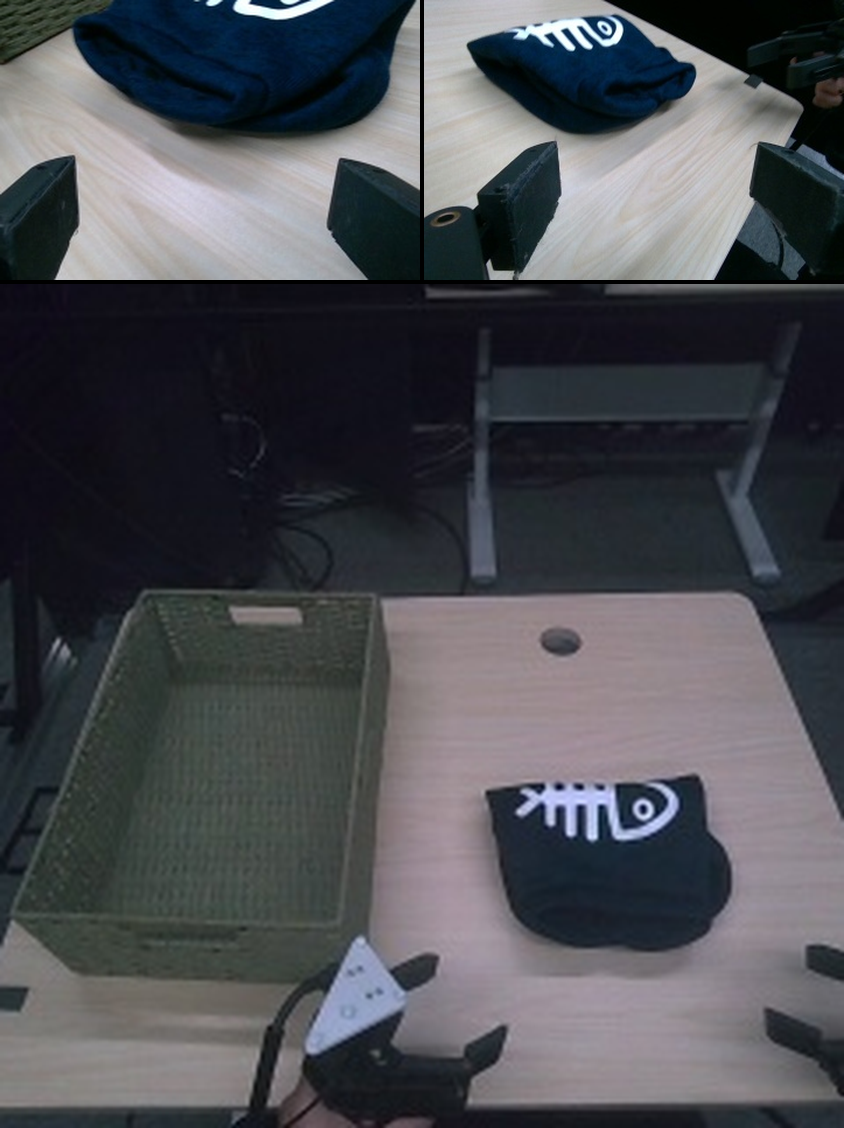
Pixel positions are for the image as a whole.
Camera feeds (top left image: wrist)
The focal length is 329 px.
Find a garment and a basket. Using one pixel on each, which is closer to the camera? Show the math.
Garment: pixel (259, 51), depth: about 19.7 cm
Basket: pixel (26, 6), depth: about 35.1 cm
Comparison: 19.7 < 35.1
Answer: garment
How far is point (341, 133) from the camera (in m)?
0.19
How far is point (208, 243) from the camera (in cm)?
15.7
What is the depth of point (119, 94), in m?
0.27
